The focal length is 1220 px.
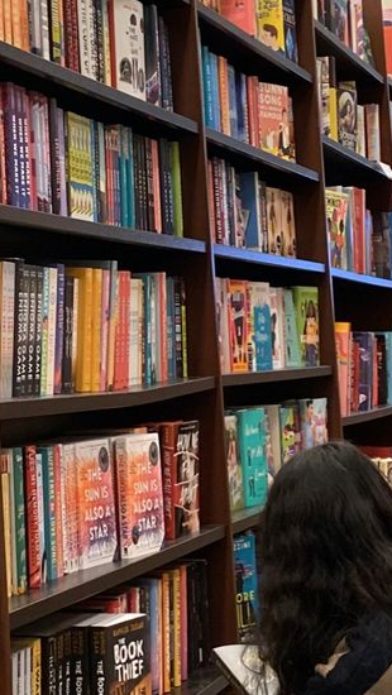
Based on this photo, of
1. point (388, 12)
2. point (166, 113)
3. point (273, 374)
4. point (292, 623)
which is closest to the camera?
point (292, 623)

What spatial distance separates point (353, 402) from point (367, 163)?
0.81 meters

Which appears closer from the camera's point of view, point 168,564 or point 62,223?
point 62,223

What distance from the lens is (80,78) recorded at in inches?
88.2

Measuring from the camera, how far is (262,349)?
3227mm

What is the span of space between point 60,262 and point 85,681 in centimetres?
82

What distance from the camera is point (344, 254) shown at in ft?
13.0

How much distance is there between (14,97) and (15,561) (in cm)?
79

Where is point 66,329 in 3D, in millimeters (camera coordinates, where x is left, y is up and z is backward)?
(238, 34, -2250)

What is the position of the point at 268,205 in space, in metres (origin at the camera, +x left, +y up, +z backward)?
(-0.20, 0.39, -3.38)

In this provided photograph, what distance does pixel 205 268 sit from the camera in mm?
2764

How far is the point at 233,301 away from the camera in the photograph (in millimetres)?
3051

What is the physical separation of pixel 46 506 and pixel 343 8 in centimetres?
253

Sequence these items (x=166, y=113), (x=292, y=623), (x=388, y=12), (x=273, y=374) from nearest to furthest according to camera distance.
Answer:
(x=292, y=623), (x=166, y=113), (x=273, y=374), (x=388, y=12)

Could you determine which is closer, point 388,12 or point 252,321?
point 252,321

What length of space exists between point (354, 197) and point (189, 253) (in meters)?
1.46

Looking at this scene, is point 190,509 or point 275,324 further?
point 275,324

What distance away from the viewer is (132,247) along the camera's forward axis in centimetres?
277

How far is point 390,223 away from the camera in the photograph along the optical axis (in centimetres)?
442

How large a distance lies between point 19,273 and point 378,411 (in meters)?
2.24

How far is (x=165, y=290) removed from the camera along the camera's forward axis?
2668 mm

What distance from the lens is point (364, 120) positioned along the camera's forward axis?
4329 mm

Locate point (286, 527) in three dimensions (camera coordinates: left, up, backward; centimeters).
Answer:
(-12, -24, -165)
